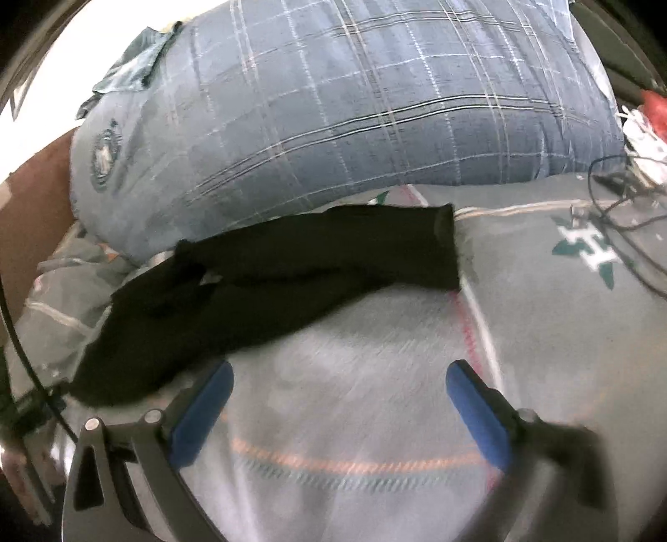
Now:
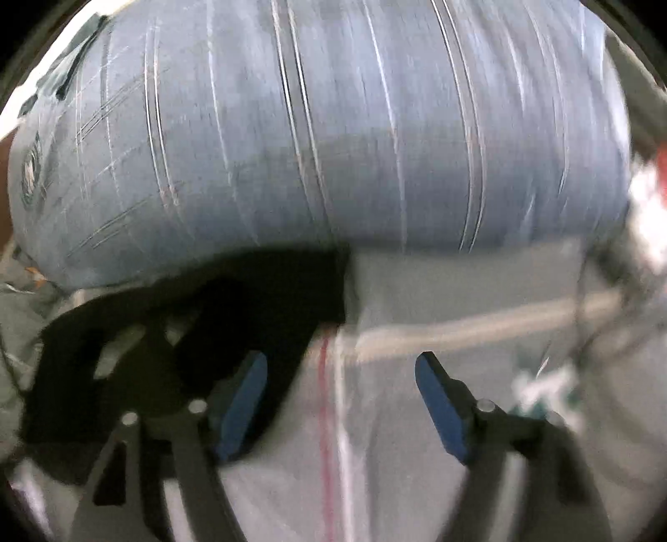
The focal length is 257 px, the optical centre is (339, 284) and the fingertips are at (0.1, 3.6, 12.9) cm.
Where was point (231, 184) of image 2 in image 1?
[332, 138]
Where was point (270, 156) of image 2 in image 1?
[360, 117]
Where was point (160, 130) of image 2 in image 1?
[265, 102]
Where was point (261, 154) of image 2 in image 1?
[353, 116]
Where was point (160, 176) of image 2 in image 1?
[267, 134]
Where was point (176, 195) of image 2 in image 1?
[282, 148]
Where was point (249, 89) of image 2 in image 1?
[337, 74]
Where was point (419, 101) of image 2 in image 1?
[452, 78]
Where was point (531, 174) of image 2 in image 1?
[538, 122]
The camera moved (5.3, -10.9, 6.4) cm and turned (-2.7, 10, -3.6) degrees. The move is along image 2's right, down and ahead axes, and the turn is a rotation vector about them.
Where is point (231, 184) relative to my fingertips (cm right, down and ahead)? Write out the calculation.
Match in image 1: (332, 138)
Lens distortion: too large to triangulate
Depth by eye: about 21.0 cm
Right of the camera: about -9.9 cm
Down from the camera: about -9.3 cm
From the fingertips = (right, down, depth) - fingertips = (-9.9, -9.3, 21.0) - (0.1, 3.6, 12.9) = (-10.0, -12.9, 8.1) cm
Between the fingers? no
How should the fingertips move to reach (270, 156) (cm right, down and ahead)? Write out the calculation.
Match in image 1: (360, 117)
Lens distortion: too large to triangulate
Depth by eye: about 19.8 cm
Right of the camera: about -6.0 cm
Down from the camera: about -11.2 cm
From the fingertips = (right, down, depth) - fingertips = (-6.0, -11.2, 19.8) - (0.1, 3.6, 12.9) = (-6.1, -14.8, 6.9) cm
Between the fingers? no
